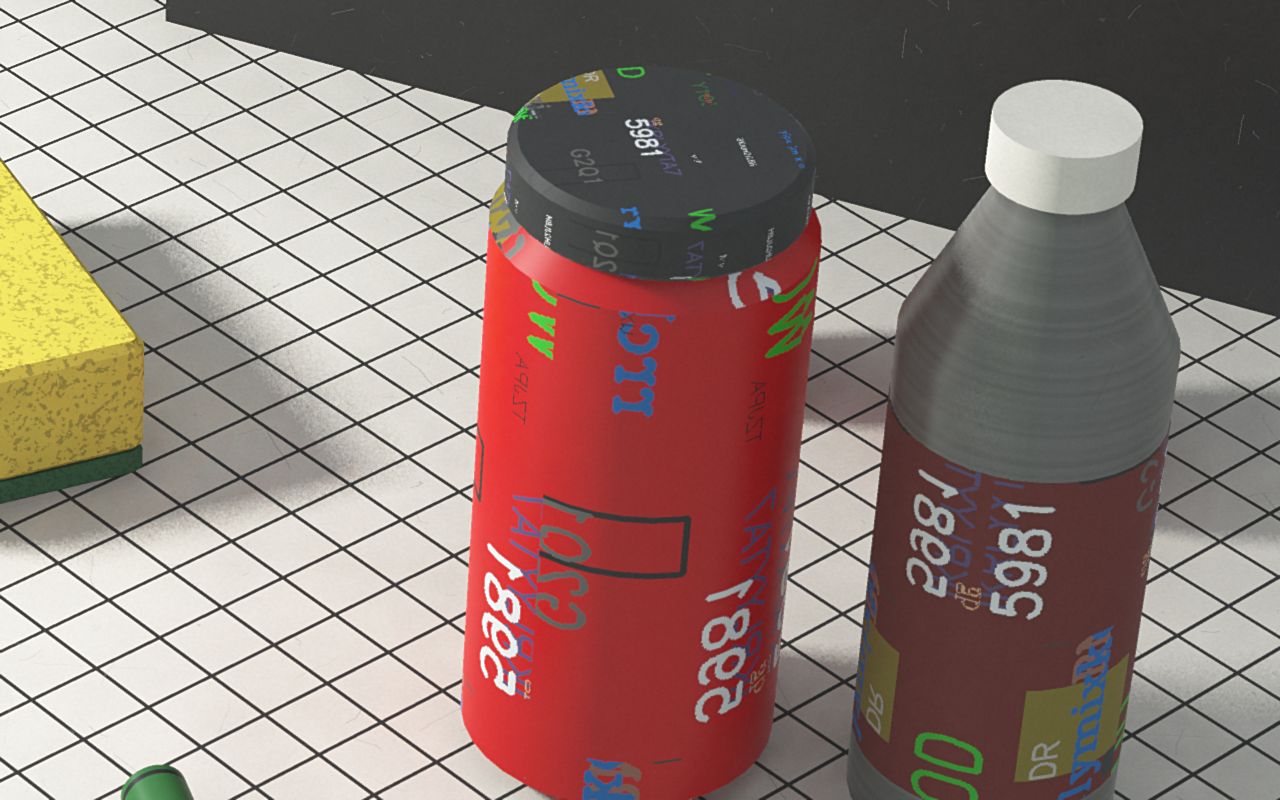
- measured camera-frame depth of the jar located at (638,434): 102.0 cm
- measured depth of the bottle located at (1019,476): 101.7 cm
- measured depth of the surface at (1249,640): 114.8 cm
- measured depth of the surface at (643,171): 101.0 cm
